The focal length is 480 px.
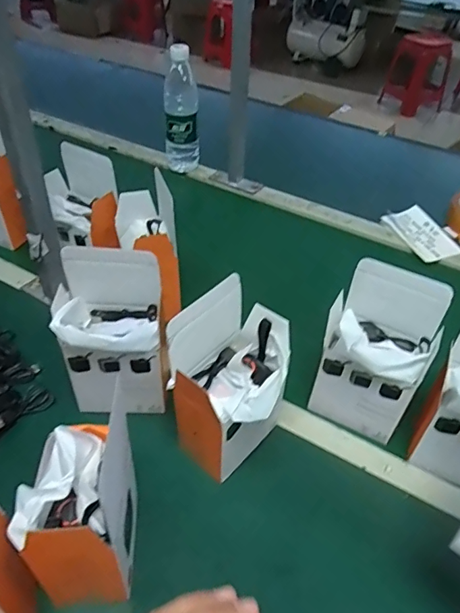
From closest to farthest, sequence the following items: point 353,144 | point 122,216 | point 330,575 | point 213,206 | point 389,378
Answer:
point 330,575, point 389,378, point 122,216, point 213,206, point 353,144

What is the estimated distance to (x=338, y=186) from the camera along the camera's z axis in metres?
1.343

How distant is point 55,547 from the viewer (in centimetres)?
31.9

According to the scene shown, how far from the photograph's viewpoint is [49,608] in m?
0.399

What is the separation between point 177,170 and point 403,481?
0.721 metres

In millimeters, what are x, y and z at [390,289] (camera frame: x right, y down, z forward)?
(165, -17, 494)

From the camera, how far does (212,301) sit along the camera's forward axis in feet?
1.411

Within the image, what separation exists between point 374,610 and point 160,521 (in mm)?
211

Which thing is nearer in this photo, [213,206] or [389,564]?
[389,564]

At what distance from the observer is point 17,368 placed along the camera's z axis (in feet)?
1.866

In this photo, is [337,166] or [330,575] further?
[337,166]

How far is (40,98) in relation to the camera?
4.783ft

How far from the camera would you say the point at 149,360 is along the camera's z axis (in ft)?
1.585

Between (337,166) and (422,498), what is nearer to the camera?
(422,498)

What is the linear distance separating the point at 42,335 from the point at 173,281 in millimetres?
184

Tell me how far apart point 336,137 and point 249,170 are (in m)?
0.249

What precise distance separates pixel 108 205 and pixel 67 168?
0.296 feet

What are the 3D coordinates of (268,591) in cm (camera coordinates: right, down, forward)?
(3.4, 25.0, 42.0)

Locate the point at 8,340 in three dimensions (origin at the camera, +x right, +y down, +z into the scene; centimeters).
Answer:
(-28.6, 4.4, 61.9)

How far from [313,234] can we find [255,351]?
2.035ft

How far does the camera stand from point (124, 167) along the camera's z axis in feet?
3.302

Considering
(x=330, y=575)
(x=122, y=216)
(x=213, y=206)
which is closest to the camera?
(x=330, y=575)

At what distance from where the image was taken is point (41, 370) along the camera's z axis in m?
0.578
